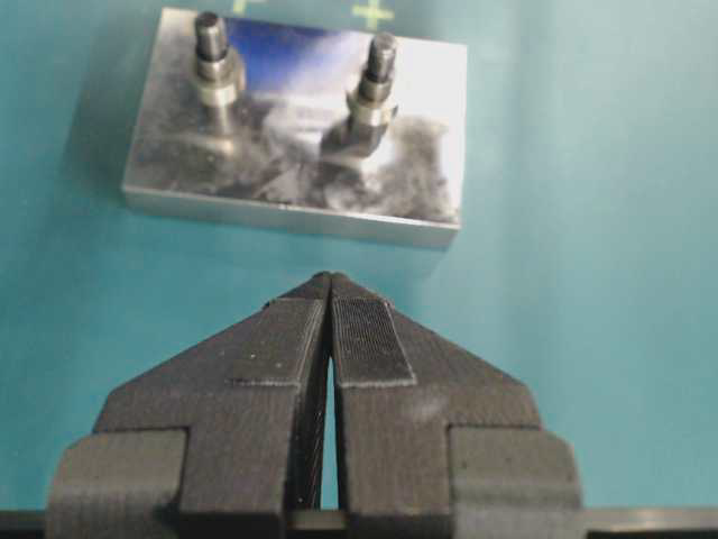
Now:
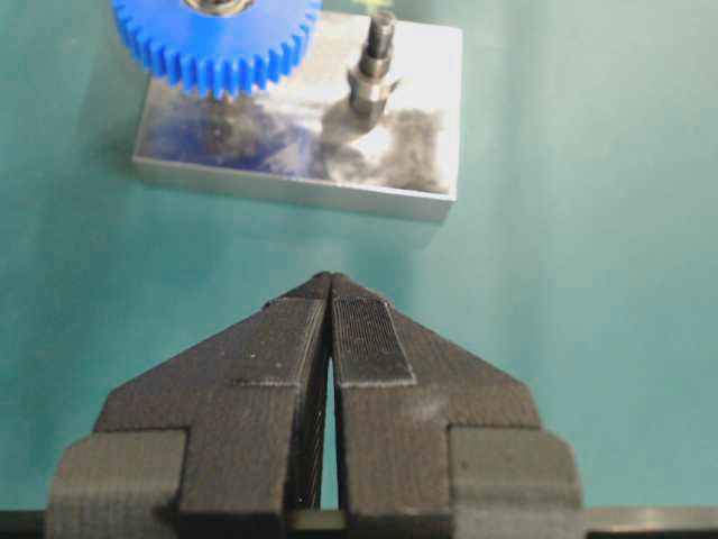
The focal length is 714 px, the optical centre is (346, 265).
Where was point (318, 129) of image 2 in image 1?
[315, 155]
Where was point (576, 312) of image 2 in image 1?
[586, 345]
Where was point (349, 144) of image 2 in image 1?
[348, 170]
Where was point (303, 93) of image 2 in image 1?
[299, 117]
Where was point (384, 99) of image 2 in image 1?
[385, 123]
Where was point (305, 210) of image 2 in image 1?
[303, 239]
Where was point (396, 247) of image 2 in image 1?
[398, 277]
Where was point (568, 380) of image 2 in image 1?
[578, 418]
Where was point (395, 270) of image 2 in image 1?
[397, 301]
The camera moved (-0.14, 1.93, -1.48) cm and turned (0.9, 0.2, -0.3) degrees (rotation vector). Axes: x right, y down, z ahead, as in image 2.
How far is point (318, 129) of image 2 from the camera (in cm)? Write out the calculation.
In image 1: (315, 155)
Lens distortion: small
With the camera's turn undone = (315, 155) rotated by (-0.9, -0.2, 0.3) degrees = (313, 166)
Disparity in y = 166 - 129 = 37 px
Pixels from centre = 166 - 265 = -99 px
Depth = (focal length * move down - pixels from centre * move ahead) / disparity = (714 * 1.93 - (-99) * (-1.48)) / 37 = (1378.02 - 146.52) / 37 = 1231.5 / 37 = 33.3 cm
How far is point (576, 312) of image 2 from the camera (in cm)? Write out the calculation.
In image 1: (586, 345)
Lens distortion: small
With the camera's turn undone = (586, 345) rotated by (-0.9, -0.2, 0.3) degrees = (583, 358)
Disparity in y = 358 - 312 = 46 px
Pixels from centre = 358 - 265 = 93 px
Depth = (focal length * move down - pixels from centre * move ahead) / disparity = (714 * 1.93 - 93 * (-1.48)) / 46 = (1378.02 - (-137.64)) / 46 = 1515.66 / 46 = 32.9 cm
